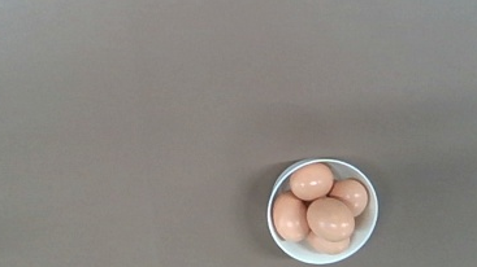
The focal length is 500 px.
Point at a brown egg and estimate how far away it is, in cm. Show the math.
Pixel: (330, 218)
Opposite edges: (307, 219), (354, 219)
Size in pixels = 354 - 307 = 47 px
Actual size ≈ 4.7 cm
Depth = focal length × actual size / size in pixels = 500 × 4.7 / 47 = 50.0 cm
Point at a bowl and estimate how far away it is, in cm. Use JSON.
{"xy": [302, 252], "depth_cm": 54.7}
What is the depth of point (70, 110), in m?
0.556
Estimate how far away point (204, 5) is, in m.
0.540
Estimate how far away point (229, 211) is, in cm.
57.9
